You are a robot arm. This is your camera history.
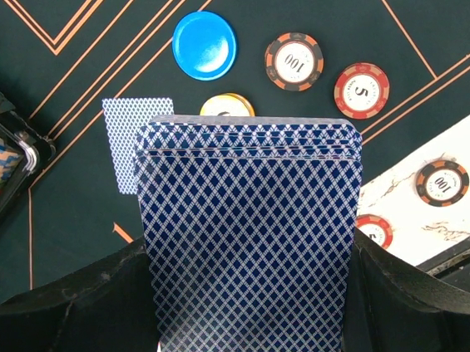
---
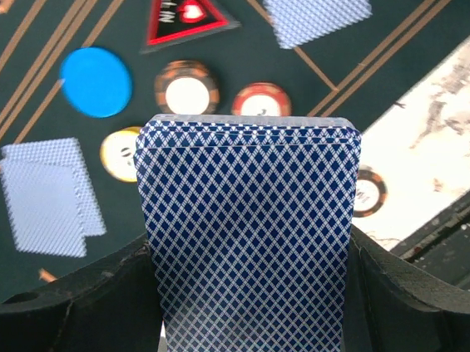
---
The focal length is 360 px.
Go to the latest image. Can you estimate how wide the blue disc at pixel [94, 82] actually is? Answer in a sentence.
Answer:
The real width of the blue disc at pixel [94, 82] is roughly 5.2 cm.
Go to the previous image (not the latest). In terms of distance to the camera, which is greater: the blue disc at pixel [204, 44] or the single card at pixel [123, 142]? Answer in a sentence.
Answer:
Seen from the camera, of the blue disc at pixel [204, 44] and the single card at pixel [123, 142] the further one is the single card.
